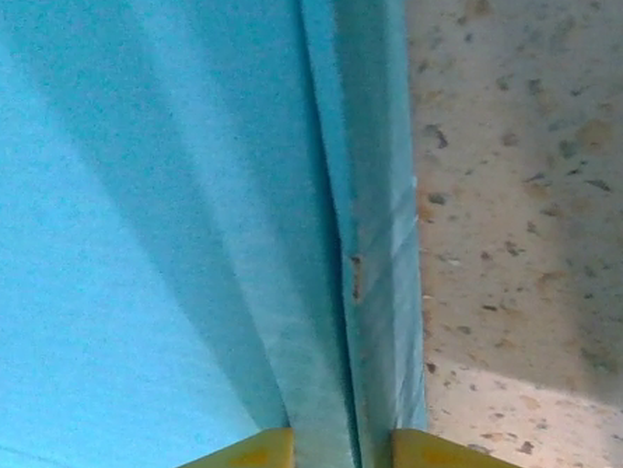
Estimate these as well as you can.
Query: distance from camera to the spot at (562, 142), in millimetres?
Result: 79 millimeters
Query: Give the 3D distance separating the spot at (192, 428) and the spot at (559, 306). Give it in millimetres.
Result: 76 millimeters
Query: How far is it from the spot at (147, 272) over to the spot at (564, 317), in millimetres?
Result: 73 millimeters
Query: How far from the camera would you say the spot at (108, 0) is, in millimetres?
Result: 79 millimeters
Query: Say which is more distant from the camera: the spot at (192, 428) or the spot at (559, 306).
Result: the spot at (192, 428)
